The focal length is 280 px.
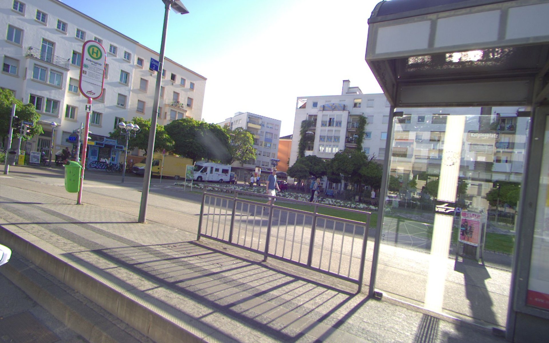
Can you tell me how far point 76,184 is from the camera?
6835mm

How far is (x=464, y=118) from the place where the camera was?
304 cm

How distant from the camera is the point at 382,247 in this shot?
7792 mm

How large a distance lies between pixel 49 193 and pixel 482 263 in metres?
13.3

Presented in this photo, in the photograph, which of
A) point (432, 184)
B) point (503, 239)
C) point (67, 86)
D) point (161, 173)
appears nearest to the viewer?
point (503, 239)

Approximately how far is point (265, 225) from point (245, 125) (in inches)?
2869

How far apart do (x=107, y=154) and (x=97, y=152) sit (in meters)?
1.25

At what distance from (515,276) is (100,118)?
44355 mm

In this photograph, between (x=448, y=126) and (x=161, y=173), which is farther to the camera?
(x=161, y=173)

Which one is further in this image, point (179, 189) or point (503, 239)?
point (179, 189)

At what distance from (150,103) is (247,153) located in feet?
102

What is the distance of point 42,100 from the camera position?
31896 mm

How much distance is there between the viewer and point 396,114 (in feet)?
11.1

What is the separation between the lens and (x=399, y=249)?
7968 mm

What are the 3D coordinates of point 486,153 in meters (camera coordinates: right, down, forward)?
(5.89, -0.70, 7.89)

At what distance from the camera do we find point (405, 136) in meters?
49.9

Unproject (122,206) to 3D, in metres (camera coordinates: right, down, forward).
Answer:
(-4.48, 0.77, 8.26)

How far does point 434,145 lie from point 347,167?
81.2 ft

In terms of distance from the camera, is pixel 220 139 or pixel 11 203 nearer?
pixel 11 203

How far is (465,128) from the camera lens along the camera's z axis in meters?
3.06

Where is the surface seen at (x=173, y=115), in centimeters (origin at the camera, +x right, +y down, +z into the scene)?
(-1705, -1022, 4705)

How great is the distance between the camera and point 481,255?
8.27 metres

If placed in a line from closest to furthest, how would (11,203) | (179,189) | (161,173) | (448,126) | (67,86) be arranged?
(448,126) → (11,203) → (179,189) → (161,173) → (67,86)
